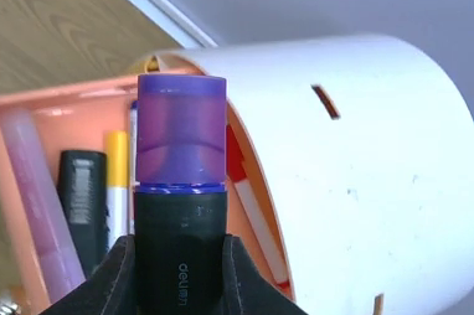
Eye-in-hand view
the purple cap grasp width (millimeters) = 24
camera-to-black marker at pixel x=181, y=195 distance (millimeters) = 128
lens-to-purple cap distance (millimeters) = 129
